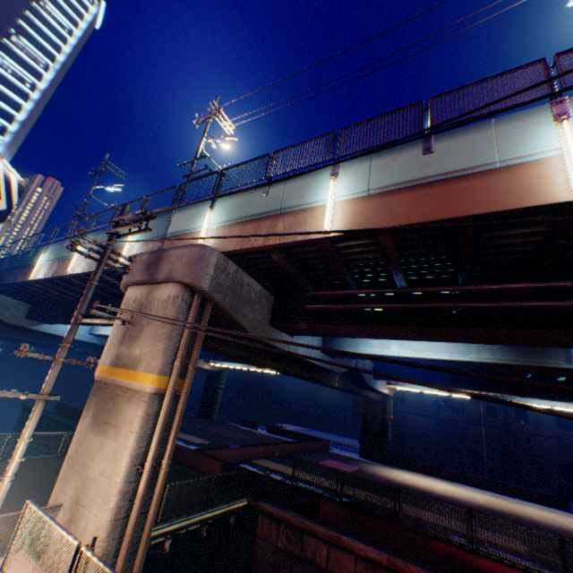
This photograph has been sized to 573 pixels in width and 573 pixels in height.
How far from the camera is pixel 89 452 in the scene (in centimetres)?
818

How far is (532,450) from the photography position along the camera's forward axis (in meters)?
33.6

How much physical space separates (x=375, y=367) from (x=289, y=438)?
1862 cm

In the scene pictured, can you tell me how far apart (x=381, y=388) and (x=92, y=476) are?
82.1 feet

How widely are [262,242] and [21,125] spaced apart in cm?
4723

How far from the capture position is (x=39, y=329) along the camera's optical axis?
26.2 meters

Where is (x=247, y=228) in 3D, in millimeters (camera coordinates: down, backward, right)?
(-1942, -9633, -1309)

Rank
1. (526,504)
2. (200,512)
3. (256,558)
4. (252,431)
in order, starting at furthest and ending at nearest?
1. (252,431)
2. (526,504)
3. (256,558)
4. (200,512)

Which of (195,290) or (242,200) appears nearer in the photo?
(195,290)

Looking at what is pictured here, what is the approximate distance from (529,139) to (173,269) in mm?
9819

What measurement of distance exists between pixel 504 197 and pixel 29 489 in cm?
1819

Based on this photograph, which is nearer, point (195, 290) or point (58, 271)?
point (195, 290)

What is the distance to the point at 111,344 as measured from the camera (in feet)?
31.6

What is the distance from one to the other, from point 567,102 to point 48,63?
57810 mm

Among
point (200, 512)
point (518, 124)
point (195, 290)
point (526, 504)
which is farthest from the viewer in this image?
point (526, 504)

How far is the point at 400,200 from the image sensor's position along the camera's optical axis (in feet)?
23.4

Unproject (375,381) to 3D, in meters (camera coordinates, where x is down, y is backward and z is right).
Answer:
(8.59, -25.80, 8.02)

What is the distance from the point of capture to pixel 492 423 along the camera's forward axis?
121ft

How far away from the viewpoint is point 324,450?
1257 inches

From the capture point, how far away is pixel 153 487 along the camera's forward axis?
26.0ft

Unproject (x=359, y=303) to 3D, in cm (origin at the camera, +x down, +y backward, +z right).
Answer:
(61, -994, 253)

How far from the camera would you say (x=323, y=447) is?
3328cm

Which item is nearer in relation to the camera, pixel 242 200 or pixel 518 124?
pixel 518 124
